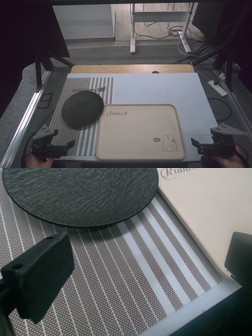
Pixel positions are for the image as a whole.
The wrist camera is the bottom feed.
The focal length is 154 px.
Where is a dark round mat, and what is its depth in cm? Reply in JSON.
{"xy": [82, 190], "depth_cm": 21.0}
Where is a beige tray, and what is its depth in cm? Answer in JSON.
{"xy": [231, 205], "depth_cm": 25.9}
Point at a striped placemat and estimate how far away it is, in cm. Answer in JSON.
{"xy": [106, 286], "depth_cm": 17.0}
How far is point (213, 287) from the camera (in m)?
0.190
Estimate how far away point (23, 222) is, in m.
0.190
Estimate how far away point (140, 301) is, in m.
0.169
